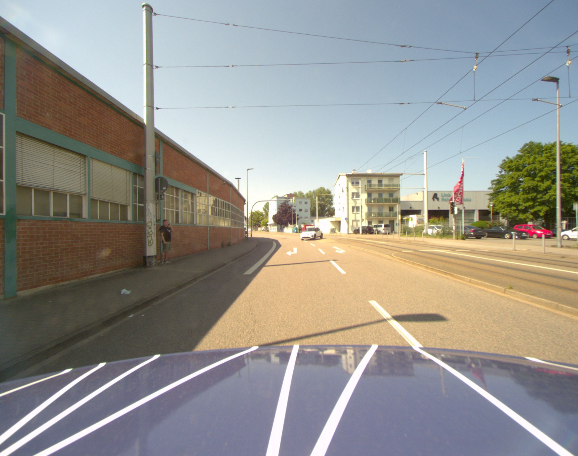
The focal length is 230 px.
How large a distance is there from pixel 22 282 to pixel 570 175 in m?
42.7

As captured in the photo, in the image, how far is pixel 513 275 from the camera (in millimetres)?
6597

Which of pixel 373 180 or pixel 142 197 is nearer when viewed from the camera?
pixel 142 197

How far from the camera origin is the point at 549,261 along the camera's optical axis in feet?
29.7

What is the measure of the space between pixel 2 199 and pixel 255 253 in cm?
1151

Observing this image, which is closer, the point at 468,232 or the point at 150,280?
the point at 150,280

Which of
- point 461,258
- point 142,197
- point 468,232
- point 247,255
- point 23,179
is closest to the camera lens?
point 23,179

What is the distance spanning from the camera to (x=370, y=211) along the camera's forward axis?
146 feet

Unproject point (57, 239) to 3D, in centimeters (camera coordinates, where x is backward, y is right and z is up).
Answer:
(-568, -544, -27)

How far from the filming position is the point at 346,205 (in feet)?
151

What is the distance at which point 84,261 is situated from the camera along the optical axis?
6331 millimetres

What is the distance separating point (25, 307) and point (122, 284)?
1.96 meters

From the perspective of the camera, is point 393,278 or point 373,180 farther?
point 373,180

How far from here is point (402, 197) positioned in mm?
54515

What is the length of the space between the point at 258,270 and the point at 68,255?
5.50 metres

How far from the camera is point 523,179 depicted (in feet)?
89.6

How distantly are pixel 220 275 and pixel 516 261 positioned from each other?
470 inches

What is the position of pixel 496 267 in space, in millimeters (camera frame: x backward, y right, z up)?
(-8070, 7482, -1407)

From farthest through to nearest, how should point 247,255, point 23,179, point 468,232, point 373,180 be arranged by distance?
1. point 373,180
2. point 468,232
3. point 247,255
4. point 23,179

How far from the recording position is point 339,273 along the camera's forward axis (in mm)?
8193

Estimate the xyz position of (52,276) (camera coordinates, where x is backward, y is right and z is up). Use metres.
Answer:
(-5.53, -5.42, -1.13)

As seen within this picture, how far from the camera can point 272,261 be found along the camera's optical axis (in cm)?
1172

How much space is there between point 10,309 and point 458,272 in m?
11.2
